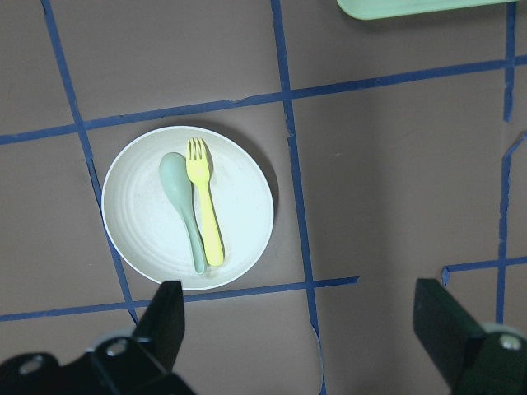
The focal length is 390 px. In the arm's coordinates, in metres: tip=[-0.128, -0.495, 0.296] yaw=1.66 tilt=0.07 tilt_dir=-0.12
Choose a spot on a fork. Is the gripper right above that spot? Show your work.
Fork: pixel (198, 170)
Where the gripper would land: (289, 161)
Gap right in the image ≈ -0.101 m
Gap up in the image ≈ -0.006 m
Image right, in the arm's axes = (cos(yaw), sin(yaw)) = (cos(1.66), sin(1.66)) = (-0.089, 0.996)
Image up, in the arm's axes = (-sin(yaw), cos(yaw)) = (-0.996, -0.089)
Move = gap right · image right + gap up · image up = -0.101 · (-0.089, 0.996) + (-0.006) · (-0.996, -0.089) = (0.015, -0.100) m
Target = tip + move = (-0.128, -0.495) + (0.015, -0.100) = (-0.113, -0.595) m
Distance to move = √(0.015² + (-0.100)²) = 0.101 m
Lined up (within 0.02 m)? 0.101 ≥ 0.02, so no
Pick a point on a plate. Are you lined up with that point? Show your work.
Plate: pixel (145, 228)
Where the gripper would land: (289, 161)
Gap right in the image ≈ -0.174 m
Gap up in the image ≈ -0.080 m
Image right, in the arm's axes = (cos(yaw), sin(yaw)) = (cos(1.66), sin(1.66)) = (-0.089, 0.996)
Image up, in the arm's axes = (-sin(yaw), cos(yaw)) = (-0.996, -0.089)
Move = gap right · image right + gap up · image up = -0.174 · (-0.089, 0.996) + (-0.080) · (-0.996, -0.089) = (0.095, -0.166) m
Target = tip + move = (-0.128, -0.495) + (0.095, -0.166) = (-0.033, -0.661) m
Distance to move = √(0.095² + (-0.166)²) = 0.191 m
Lined up (within 0.02 m)? 0.191 ≥ 0.02, so no
